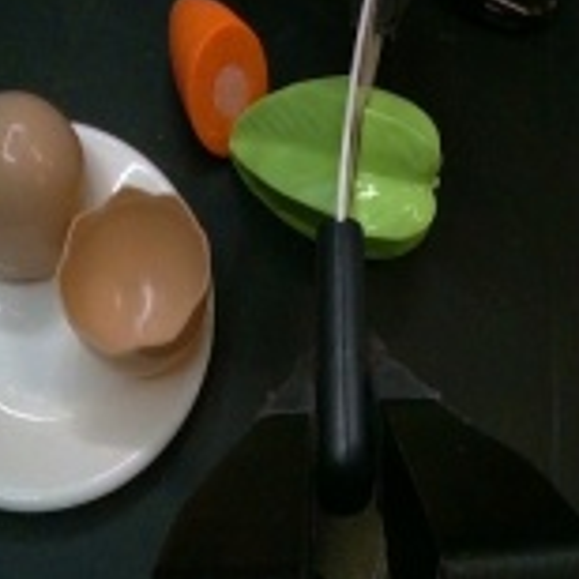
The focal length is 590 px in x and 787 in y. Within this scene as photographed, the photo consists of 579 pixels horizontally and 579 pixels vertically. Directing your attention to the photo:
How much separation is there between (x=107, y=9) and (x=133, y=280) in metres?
0.118

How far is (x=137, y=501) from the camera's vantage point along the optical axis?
0.202 metres

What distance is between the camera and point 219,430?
217 millimetres

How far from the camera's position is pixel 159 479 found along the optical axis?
0.206 m

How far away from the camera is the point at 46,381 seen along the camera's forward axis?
198mm

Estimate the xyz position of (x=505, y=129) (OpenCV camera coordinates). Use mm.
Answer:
(117, -65, 314)

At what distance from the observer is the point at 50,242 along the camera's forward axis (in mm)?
196

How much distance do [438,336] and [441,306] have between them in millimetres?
12

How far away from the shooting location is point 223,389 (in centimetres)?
22.3

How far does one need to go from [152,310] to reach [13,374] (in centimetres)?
4.8

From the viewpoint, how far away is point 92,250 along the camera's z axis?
0.631 ft

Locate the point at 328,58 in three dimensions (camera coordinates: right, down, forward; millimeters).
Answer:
(20, -86, 296)

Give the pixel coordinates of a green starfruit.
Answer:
(407, 174)

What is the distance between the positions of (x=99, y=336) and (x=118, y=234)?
2.7 centimetres

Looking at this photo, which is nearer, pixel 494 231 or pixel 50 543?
pixel 50 543

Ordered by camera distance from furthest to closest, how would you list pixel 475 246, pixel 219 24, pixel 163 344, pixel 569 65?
pixel 569 65 > pixel 475 246 > pixel 219 24 > pixel 163 344

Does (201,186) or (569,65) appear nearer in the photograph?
(201,186)

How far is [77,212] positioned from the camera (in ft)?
0.660
